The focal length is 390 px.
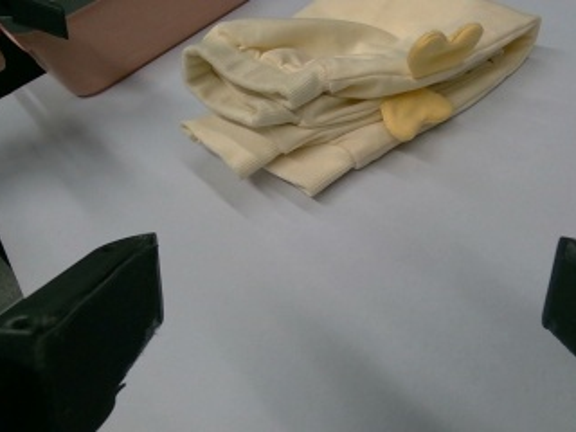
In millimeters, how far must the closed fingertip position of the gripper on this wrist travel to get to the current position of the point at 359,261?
89

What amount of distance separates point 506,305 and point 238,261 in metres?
0.14

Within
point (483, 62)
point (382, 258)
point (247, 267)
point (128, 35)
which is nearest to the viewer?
point (382, 258)

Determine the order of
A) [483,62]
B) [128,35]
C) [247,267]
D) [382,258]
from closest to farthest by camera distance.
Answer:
[382,258], [247,267], [483,62], [128,35]

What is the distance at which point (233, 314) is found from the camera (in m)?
0.20

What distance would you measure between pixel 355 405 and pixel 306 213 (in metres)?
0.11

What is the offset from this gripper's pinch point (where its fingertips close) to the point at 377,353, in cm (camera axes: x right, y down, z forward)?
(2.2, 5.2, 5.3)

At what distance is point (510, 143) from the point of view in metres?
0.21

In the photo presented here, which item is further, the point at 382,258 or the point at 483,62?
the point at 483,62

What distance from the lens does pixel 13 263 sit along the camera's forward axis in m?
0.28

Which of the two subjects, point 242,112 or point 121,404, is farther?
point 242,112

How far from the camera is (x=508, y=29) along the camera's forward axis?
0.23m

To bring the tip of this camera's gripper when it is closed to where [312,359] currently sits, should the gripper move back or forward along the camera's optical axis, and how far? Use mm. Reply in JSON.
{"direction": "forward", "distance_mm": 61}

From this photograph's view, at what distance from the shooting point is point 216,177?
0.28 metres

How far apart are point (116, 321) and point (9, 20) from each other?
391mm

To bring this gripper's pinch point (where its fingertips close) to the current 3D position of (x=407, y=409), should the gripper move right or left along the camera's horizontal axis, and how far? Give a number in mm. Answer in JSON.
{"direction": "right", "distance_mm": 30}

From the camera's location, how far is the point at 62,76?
1.327ft

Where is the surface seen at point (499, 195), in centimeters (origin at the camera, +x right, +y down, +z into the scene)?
(10.9, -1.1, 19.4)

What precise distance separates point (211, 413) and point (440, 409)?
96mm

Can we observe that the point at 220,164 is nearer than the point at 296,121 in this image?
No

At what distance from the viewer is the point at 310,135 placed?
22.7cm

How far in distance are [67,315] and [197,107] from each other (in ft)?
1.02

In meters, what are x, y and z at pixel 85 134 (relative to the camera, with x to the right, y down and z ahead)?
(-0.187, -0.076, 0.374)

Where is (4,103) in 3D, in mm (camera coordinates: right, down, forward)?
(-329, -131, 475)

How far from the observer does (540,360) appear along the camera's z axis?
5.60 inches

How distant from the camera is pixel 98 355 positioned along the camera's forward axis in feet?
0.22

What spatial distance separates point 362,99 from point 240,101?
75 millimetres
